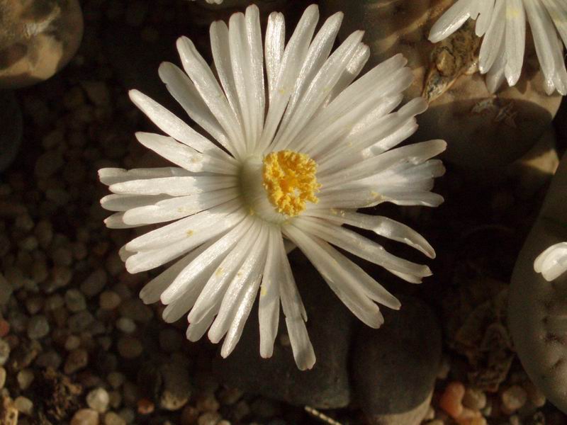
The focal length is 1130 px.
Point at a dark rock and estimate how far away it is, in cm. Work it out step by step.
Pixel: (283, 362)
Opposite edges: (261, 394), (338, 299)
Apparent size = sqrt((338 - 261)**2 + (394 - 299)**2) = 122 px
True size ~ 1.3 cm
Depth = focal length * true size / apparent size = 1130 * 1.3 / 122 = 12.0 cm
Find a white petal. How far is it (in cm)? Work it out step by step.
Pixel: (289, 72)
Opposite edges: (261, 150), (313, 4)
Apparent size = sqrt((313 - 261)**2 + (150 - 4)**2) = 155 px
True size ~ 1.5 cm
Depth = focal length * true size / apparent size = 1130 * 1.5 / 155 = 10.9 cm
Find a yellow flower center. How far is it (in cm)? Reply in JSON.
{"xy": [290, 181], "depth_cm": 11.1}
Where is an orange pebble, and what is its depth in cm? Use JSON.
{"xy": [453, 399], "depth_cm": 12.8}
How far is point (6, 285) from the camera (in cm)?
12.4
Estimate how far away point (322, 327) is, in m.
0.12
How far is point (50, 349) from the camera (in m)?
0.12
